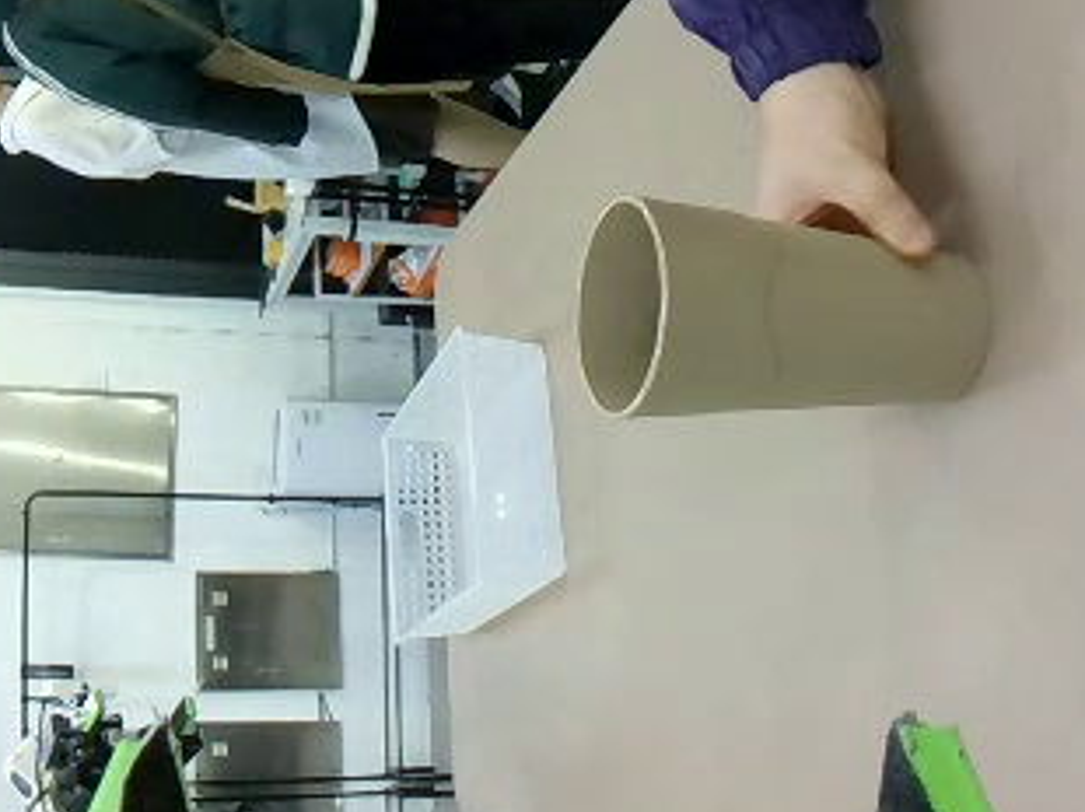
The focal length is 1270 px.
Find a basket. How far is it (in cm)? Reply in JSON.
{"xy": [477, 537], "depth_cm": 113.1}
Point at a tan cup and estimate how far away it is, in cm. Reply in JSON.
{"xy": [715, 309], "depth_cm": 45.4}
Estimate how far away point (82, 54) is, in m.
2.017
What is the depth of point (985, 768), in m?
0.491
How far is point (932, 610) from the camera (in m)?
0.538
